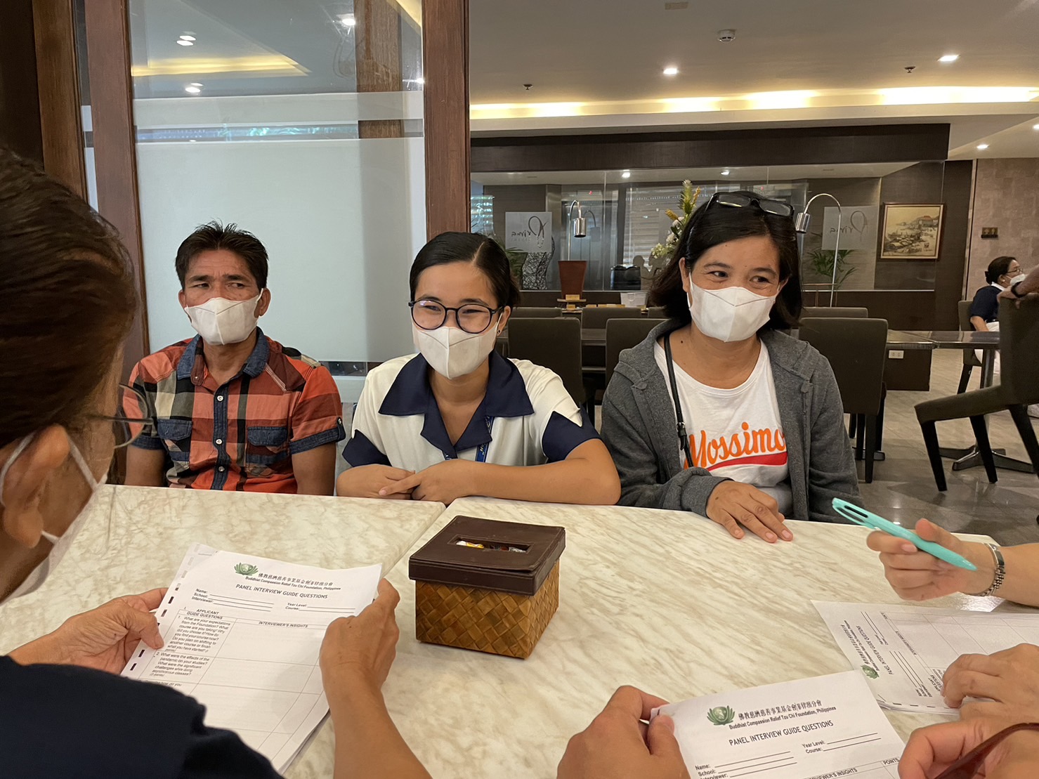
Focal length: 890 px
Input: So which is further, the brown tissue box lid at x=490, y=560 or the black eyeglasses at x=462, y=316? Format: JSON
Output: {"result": "black eyeglasses"}
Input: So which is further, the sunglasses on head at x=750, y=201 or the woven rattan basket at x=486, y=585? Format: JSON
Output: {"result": "sunglasses on head"}
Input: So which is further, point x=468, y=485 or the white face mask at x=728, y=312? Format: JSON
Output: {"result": "white face mask at x=728, y=312"}
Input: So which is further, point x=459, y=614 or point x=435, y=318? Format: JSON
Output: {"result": "point x=435, y=318"}
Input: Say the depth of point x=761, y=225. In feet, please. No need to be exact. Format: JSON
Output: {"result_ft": 5}
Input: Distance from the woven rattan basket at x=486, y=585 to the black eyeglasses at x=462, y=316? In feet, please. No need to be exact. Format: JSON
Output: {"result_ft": 2}
